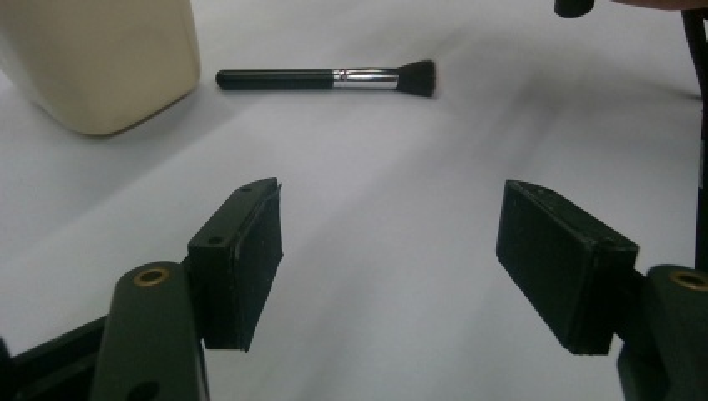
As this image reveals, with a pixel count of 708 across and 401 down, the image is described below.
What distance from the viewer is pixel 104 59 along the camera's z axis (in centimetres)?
16.2

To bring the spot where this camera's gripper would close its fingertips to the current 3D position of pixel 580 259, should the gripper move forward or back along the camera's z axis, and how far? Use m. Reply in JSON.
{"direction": "back", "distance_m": 0.041}

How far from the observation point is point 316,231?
7.35 inches

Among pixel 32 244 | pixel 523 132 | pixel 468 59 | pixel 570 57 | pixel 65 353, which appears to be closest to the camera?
pixel 65 353

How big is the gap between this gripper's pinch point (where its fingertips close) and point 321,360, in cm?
8.1

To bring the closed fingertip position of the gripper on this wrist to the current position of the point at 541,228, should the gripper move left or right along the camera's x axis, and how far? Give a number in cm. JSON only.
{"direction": "right", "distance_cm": 3.3}

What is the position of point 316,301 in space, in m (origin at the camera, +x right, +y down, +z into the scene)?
(-0.017, 0.046, 0.166)

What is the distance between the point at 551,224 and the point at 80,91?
199mm

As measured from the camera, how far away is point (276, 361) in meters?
0.149

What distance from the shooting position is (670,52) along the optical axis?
367 millimetres

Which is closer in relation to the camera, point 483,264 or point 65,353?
point 65,353

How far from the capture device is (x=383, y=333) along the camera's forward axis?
163 mm

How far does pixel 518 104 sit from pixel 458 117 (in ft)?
0.193

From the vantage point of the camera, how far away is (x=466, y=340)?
0.169m

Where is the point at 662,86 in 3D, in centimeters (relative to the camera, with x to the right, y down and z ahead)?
(28.3, -10.5, 33.0)

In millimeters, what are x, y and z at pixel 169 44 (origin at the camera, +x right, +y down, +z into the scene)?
(-95, -81, 186)

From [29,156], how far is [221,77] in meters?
0.108

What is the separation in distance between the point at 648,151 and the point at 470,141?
0.490 feet

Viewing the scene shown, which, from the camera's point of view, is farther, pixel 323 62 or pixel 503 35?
pixel 503 35

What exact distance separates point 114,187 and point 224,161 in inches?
2.16

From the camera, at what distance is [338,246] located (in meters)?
0.184

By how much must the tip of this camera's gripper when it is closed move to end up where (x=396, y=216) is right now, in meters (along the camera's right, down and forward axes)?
(0.014, 0.007, 0.089)

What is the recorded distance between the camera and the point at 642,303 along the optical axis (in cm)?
6.6

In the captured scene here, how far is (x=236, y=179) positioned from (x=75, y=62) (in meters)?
0.085

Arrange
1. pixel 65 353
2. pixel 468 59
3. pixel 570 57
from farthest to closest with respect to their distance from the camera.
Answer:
pixel 570 57 → pixel 468 59 → pixel 65 353

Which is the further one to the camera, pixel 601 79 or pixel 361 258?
pixel 601 79

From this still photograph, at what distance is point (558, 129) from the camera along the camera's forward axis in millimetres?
270
